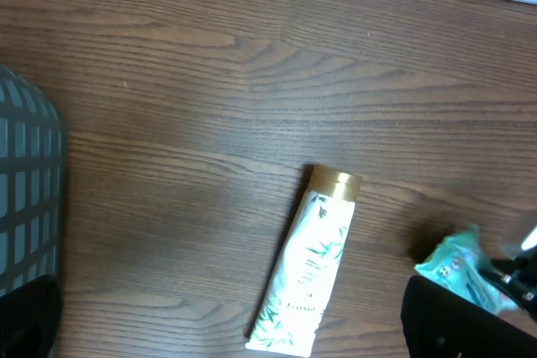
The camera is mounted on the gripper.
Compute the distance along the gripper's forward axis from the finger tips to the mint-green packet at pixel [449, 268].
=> 6.4 inches
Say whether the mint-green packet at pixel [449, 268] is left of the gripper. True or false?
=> False
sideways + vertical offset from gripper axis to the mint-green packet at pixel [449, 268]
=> Right: 8.2 inches, then down: 5.3 inches
